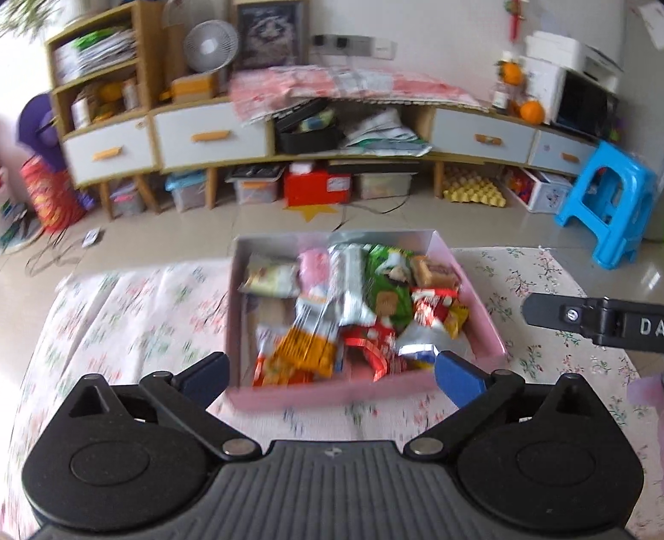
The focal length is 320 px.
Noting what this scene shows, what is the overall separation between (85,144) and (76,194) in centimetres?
31.2

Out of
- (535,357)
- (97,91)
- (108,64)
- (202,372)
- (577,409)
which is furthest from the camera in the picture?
(97,91)

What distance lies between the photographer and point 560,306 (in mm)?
137

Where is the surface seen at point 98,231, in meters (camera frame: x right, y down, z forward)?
(-0.903, -0.158, 0.980)

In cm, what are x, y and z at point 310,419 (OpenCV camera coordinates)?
(-1.8, 12.6, 24.9)

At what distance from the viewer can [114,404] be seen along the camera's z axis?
0.215 ft

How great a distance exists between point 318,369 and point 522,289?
0.311 m

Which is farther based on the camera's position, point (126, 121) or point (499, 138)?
point (499, 138)

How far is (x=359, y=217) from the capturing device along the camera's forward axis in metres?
1.070

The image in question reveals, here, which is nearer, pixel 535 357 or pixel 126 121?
pixel 535 357

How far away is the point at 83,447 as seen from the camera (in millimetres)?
45

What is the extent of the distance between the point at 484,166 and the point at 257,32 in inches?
45.97

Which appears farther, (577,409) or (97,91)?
(97,91)

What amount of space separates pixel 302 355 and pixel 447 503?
0.221 metres

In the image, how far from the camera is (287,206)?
1111 mm

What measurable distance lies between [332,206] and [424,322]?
0.886 m

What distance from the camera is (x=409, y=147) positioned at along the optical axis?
0.978 m

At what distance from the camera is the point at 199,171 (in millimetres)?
1029

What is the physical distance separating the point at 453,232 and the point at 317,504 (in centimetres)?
109.6

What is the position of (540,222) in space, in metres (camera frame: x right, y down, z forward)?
(0.901, -0.212, 1.154)

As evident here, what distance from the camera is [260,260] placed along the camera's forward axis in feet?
1.210

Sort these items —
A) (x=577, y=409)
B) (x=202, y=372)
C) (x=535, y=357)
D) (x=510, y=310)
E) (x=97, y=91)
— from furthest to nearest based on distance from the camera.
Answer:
(x=97, y=91) → (x=510, y=310) → (x=535, y=357) → (x=202, y=372) → (x=577, y=409)

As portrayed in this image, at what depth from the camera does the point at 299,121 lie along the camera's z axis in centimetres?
89.3
